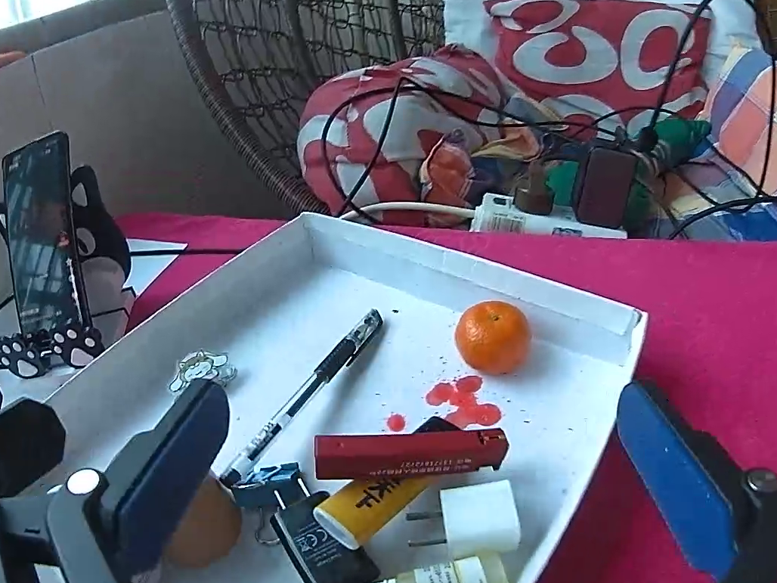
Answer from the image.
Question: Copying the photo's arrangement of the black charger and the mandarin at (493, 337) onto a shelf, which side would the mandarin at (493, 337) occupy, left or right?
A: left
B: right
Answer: B

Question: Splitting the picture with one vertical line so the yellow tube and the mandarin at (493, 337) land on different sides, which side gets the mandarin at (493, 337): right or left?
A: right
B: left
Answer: A

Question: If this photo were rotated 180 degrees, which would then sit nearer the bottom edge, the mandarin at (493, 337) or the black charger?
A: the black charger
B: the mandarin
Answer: B

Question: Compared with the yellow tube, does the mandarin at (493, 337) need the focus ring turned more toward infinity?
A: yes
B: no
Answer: A

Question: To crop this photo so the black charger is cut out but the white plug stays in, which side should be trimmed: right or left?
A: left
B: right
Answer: A

